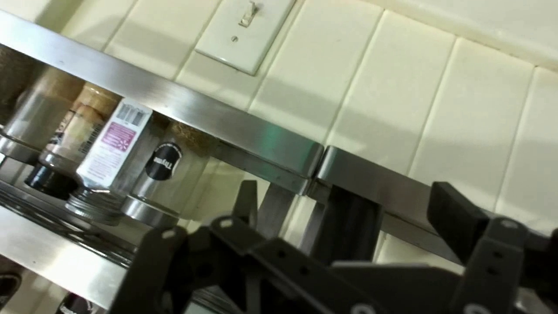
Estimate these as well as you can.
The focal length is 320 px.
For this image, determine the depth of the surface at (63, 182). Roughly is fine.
Estimated at 25cm.
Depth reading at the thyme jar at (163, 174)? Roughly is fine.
Maybe 24cm.
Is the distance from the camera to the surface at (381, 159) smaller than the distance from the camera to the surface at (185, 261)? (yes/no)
no
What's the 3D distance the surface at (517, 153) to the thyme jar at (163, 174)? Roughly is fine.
About 32cm, straight-line.
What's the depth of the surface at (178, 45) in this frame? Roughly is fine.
The depth is 34cm.
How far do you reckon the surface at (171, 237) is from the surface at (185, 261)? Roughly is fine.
~1cm
